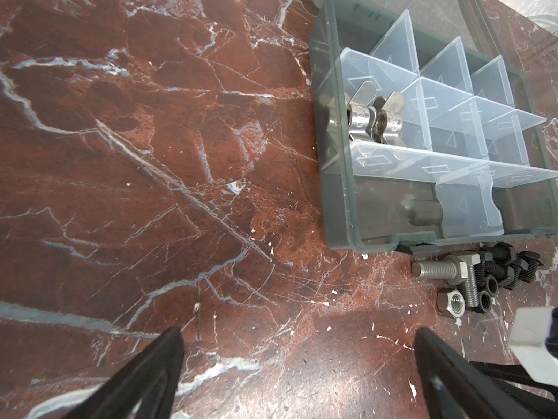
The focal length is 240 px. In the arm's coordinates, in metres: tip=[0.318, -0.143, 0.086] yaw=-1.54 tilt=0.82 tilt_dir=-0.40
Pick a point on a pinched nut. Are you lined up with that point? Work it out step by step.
Pinched nut: at (450, 299)
Spot straight below the gripper: (253, 316)
Gap right in the picture: about 0.185 m
Gap up in the picture: about 0.004 m
Picture right, in the arm's axes = (cos(yaw), sin(yaw)) = (cos(-1.54), sin(-1.54)) = (0.031, -1.000)
Picture up, in the arm's axes = (-sin(yaw), cos(yaw)) = (1.000, 0.031)
Move = gap right * picture right + gap up * picture up = 0.185 * (0.031, -1.000) + 0.004 * (1.000, 0.031) = (0.010, -0.185) m
New position = tip + move = (0.318, -0.143) + (0.010, -0.185) = (0.328, -0.328) m
Length of the move = sqrt(0.010^2 + (-0.185)^2) = 0.185 m
Lined up (within 0.02 m)? 0.185 >= 0.02, so no
